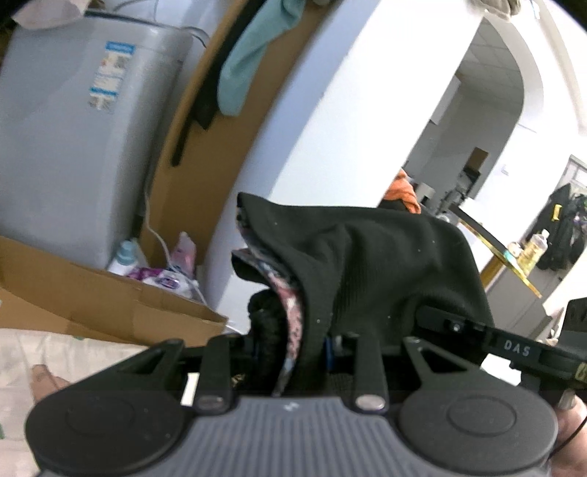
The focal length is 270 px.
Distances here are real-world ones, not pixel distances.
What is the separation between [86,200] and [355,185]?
553 millimetres

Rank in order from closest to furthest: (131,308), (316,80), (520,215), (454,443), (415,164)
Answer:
(454,443), (316,80), (131,308), (520,215), (415,164)

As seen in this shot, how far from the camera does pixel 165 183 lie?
68.6 centimetres

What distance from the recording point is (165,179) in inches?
26.74

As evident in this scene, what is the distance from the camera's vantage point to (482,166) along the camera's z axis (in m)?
2.546

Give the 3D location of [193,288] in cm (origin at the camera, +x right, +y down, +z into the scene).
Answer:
(-24.7, 7.3, 63.1)

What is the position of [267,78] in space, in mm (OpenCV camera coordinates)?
(-71, -468, 592)

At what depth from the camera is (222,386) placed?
0.201 ft

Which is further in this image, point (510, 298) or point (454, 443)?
point (510, 298)

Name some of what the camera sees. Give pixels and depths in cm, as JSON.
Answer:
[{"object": "cardboard box", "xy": [110, 305], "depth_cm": 51.2}]

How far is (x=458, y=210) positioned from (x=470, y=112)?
2.694 metres

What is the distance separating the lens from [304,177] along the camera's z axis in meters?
0.455

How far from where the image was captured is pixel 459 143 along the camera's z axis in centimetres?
267.4

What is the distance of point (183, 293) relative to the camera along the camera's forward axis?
2.005 ft

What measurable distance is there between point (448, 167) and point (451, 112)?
2.504 feet

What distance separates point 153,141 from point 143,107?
186mm

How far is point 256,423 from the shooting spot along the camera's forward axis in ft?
0.164
